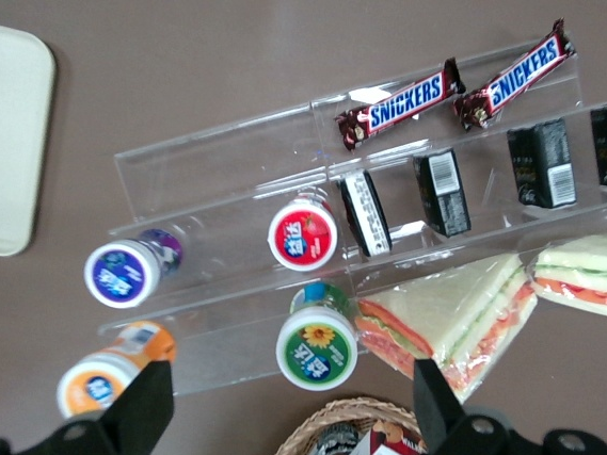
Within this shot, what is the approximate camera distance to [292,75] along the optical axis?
47.0 centimetres

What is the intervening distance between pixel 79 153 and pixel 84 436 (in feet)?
1.571

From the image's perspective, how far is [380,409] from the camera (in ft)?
1.589

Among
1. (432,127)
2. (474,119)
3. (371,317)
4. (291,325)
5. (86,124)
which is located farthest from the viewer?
(86,124)

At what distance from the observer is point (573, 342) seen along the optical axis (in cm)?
49.1

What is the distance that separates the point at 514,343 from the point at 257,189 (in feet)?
1.210

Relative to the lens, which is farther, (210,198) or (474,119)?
(210,198)

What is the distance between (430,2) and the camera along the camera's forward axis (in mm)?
447

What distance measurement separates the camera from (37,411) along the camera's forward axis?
1.829 feet

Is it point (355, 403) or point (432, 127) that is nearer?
point (432, 127)

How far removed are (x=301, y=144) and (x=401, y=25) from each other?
0.175m

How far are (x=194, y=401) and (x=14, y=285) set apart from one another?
27.1 cm

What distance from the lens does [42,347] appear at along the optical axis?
1.782ft

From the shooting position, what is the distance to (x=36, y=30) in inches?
19.09

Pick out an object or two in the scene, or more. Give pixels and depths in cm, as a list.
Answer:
- sandwich [446, 318]: 26.9 cm
- red-lidded bottle [303, 237]: 32.8 cm

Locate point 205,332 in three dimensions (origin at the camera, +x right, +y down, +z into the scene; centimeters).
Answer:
(-12.2, 13.2, 52.0)

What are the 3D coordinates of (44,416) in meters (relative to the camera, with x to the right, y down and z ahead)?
(-0.342, 0.250, 0.558)

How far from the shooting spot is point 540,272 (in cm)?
32.3
